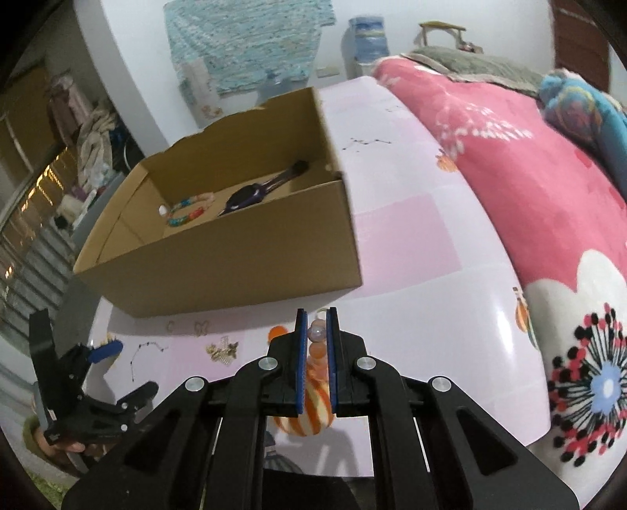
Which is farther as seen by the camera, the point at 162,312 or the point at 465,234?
the point at 162,312

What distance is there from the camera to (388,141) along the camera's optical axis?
259mm

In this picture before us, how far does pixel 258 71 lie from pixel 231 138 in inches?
57.82

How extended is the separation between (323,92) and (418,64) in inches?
9.50

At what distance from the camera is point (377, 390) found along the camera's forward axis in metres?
0.064

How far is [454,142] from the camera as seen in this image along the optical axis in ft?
0.719

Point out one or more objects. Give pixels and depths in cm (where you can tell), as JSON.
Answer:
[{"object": "multicoloured bead bracelet", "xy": [188, 209]}, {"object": "dark wristwatch", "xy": [262, 190], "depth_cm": 24.9}]

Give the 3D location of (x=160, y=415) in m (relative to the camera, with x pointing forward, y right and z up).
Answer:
(0.046, -0.047, -0.046)

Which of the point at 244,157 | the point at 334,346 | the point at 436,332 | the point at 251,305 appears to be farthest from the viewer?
the point at 244,157

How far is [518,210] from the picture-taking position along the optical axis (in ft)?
0.487

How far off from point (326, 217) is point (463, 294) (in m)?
0.107

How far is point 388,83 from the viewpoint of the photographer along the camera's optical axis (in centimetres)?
39.1

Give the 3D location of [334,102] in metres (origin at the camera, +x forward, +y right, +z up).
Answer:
(0.377, 0.025, 0.284)

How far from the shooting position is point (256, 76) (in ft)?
3.989

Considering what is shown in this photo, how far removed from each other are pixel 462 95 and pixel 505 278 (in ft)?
1.038

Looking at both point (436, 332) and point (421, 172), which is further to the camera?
point (421, 172)

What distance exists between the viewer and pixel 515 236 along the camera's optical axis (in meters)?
0.142

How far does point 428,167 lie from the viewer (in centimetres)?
21.3
